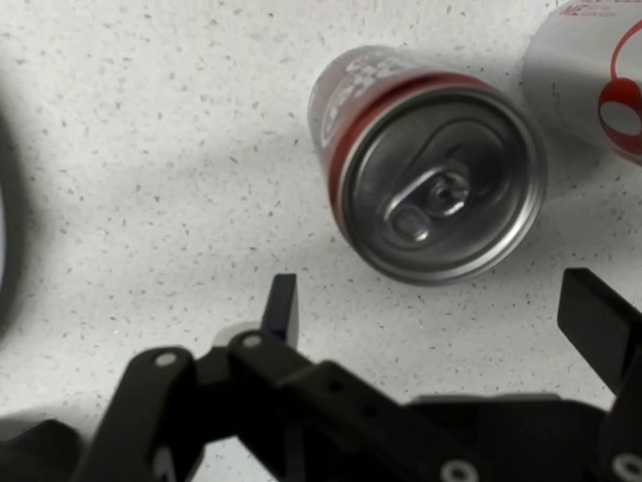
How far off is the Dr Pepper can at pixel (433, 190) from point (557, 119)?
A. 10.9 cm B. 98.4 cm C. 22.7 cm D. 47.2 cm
A
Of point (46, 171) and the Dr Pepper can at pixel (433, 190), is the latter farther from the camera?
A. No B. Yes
A
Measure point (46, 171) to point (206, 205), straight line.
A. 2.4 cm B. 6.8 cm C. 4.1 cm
B
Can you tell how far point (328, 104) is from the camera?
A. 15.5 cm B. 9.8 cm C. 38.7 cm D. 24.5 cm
A
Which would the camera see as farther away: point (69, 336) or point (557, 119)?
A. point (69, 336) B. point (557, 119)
A
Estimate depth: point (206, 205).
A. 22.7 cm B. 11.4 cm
A
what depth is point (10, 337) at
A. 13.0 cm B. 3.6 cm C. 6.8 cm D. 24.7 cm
D
